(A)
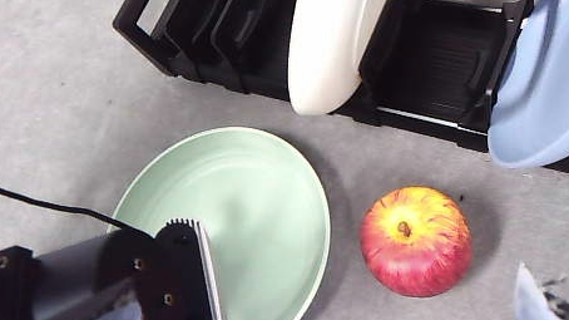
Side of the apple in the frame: right.
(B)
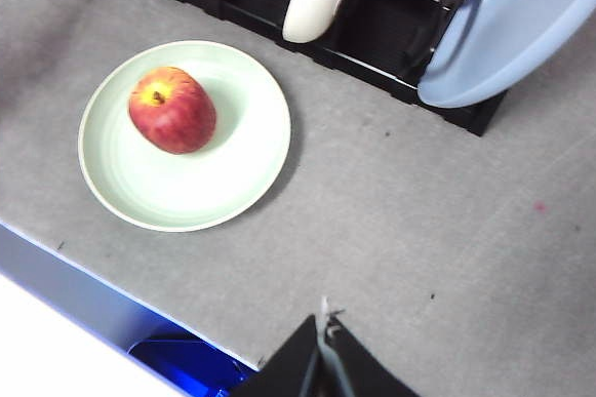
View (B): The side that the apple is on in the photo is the left.
